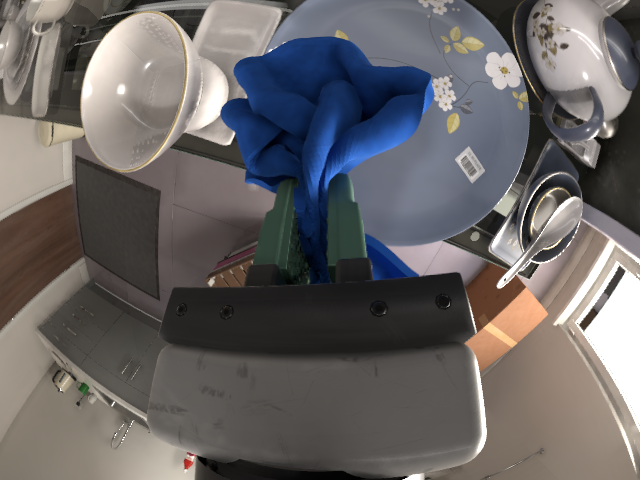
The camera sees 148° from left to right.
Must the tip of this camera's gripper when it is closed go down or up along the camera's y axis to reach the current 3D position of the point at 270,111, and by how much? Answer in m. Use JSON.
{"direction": "up", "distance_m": 0.040}

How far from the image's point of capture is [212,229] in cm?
140.6

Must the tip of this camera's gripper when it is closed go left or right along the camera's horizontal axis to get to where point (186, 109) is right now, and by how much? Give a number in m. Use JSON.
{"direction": "left", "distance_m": 0.076}

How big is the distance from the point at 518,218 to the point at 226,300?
272 millimetres

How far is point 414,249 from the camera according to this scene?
1.346 metres

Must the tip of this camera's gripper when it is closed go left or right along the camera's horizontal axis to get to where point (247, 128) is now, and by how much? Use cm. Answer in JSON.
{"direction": "left", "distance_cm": 3.5}

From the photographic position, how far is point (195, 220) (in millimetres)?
1389

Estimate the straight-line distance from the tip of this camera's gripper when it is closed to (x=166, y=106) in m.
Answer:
0.147

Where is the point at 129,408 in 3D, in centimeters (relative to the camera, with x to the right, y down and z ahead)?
(-131.0, 115.8, 106.4)

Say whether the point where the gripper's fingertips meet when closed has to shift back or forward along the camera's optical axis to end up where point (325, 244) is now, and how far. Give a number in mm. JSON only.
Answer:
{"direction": "back", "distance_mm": 20}

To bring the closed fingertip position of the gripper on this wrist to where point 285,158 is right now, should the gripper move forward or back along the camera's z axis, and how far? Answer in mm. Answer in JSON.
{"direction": "back", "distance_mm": 23}

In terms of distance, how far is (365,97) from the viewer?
0.346ft

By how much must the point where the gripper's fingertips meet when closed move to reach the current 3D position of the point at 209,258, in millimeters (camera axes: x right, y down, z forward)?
(-719, 139, 1376)

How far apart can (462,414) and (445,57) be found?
0.259 meters

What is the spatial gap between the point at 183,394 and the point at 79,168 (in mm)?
2352

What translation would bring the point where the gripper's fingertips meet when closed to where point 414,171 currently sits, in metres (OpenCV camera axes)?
(0.091, -0.047, 0.091)

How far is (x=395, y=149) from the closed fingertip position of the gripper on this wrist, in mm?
128

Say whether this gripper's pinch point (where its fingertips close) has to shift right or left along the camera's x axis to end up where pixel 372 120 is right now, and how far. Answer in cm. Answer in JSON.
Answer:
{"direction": "right", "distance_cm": 2.1}

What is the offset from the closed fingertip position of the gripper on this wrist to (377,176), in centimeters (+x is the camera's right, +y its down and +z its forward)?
(5.5, -4.2, 9.8)

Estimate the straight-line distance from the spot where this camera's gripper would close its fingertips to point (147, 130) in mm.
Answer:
157
